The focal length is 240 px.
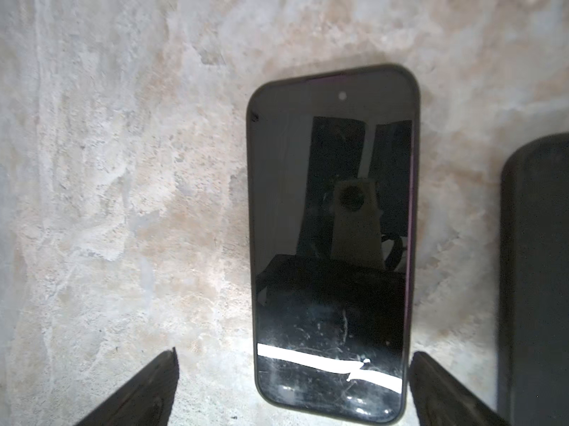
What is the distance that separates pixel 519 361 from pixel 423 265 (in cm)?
5.2

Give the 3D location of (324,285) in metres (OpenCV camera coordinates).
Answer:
(0.019, 0.033, 0.112)

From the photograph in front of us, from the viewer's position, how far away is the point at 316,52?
0.12m

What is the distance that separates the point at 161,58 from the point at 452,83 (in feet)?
0.48

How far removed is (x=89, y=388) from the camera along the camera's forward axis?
163 mm

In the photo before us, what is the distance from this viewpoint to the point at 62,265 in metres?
0.16

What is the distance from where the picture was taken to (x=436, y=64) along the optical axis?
0.348 ft

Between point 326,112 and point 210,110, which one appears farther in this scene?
point 210,110

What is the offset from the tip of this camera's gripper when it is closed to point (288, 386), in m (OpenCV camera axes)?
(0.002, 0.028, 0.029)

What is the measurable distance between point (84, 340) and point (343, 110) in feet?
0.70

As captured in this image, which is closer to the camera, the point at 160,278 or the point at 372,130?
the point at 372,130

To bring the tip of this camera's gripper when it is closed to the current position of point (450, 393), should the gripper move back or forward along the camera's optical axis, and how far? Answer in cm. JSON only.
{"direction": "back", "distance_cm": 2.5}

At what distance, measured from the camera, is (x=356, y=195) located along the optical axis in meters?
0.11

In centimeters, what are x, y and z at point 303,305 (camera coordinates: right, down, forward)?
(0.9, 4.3, 11.5)

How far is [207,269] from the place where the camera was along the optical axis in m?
0.14

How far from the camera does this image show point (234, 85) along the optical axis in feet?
0.43

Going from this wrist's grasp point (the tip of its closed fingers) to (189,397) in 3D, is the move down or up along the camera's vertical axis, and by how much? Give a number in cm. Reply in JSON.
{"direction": "down", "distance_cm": 5.0}

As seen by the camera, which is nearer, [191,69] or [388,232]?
[388,232]

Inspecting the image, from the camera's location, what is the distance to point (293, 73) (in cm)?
12.2

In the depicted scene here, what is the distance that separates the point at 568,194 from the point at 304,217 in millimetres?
103

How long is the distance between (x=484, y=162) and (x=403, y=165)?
0.04 metres

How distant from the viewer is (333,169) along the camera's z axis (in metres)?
0.11

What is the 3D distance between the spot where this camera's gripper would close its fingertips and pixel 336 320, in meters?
0.03

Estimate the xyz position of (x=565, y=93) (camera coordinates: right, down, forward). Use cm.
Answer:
(10.9, -4.3, 9.5)

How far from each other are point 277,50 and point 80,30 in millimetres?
125
